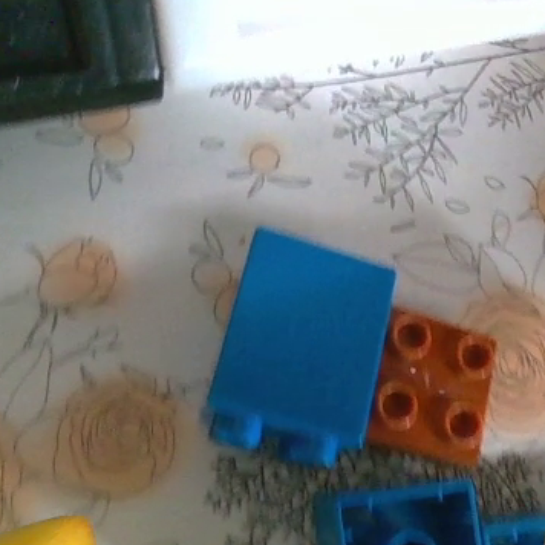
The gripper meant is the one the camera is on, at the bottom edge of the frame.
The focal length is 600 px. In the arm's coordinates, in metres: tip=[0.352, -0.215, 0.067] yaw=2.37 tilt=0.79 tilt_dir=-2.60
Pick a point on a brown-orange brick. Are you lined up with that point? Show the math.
Brown-orange brick: at (430, 388)
Going straight down, the gripper lands at: (268, 532)
Gap right in the picture: about 0.033 m
Gap up in the picture: about 0.031 m
Picture right, in the arm's axes = (cos(yaw), sin(yaw)) = (cos(2.37), sin(2.37)) = (-0.717, 0.697)
Picture up, in the arm's axes = (-sin(yaw), cos(yaw)) = (-0.697, -0.717)
Move = gap right * picture right + gap up * picture up = 0.033 * (-0.717, 0.697) + 0.031 * (-0.697, -0.717) = (-0.045, 0.001) m
New position = tip + move = (0.352, -0.215) + (-0.045, 0.001) = (0.307, -0.214) m
Distance to move = sqrt((-0.045)^2 + 0.001^2) = 0.045 m
Lined up (within 0.02 m)? 0.045 >= 0.02, so no
